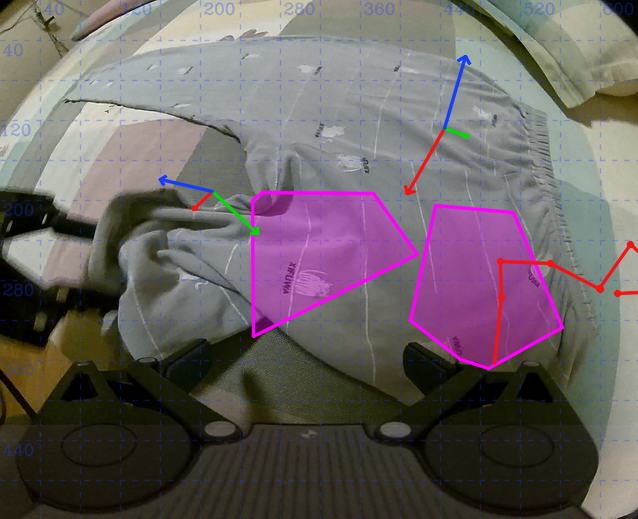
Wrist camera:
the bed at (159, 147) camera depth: 26.1 centimetres
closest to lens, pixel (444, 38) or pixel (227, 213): pixel (227, 213)
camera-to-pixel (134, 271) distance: 17.1 centimetres
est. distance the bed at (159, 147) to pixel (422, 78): 28.1 centimetres
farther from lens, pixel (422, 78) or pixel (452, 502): pixel (422, 78)
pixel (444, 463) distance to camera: 4.3 centimetres
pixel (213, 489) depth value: 3.8 centimetres
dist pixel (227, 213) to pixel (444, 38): 36.1 centimetres
